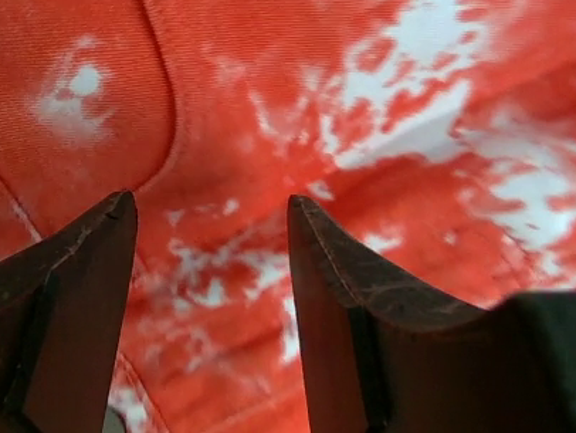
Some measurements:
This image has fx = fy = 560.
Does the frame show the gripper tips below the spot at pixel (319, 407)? No.
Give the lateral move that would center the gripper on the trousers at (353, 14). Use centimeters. It's 4.2 centimeters right.
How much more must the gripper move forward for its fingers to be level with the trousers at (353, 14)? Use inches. Roughly 2.1 inches ahead of the tips.
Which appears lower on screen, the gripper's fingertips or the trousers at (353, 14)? In the image, the gripper's fingertips appear lower than the trousers at (353, 14).
